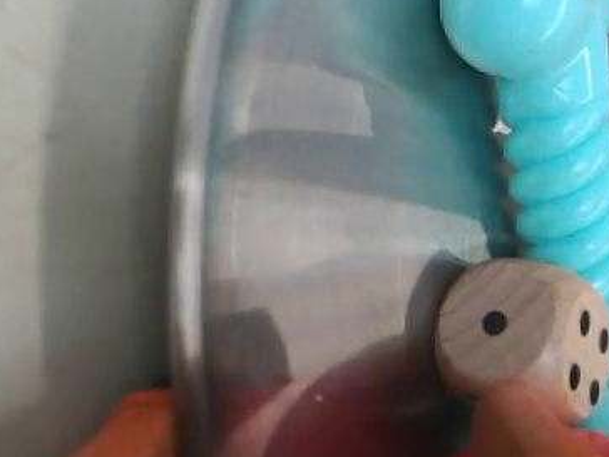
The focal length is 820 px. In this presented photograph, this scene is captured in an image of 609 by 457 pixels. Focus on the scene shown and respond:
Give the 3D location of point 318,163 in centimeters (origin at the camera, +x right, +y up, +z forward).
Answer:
(0.3, 1.2, 14.7)

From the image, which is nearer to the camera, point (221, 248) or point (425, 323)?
point (221, 248)

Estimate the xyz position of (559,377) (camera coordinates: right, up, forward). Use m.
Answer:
(0.051, -0.030, 0.165)

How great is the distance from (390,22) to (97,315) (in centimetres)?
8.3

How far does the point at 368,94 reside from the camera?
6.23 inches

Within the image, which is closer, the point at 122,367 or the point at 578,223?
the point at 122,367

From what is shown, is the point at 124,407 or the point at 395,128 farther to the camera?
the point at 395,128

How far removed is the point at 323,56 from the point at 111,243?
53mm

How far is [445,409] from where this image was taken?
0.180m

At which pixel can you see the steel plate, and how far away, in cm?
[198, 188], 12.1 cm

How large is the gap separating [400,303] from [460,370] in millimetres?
20

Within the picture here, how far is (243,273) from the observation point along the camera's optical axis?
0.434ft

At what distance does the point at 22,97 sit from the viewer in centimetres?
11.0

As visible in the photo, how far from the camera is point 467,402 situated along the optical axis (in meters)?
0.183

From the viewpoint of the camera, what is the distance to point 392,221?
0.543 feet

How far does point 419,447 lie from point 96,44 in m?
0.105

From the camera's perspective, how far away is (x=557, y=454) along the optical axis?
0.093 m

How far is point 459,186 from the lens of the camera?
0.185m
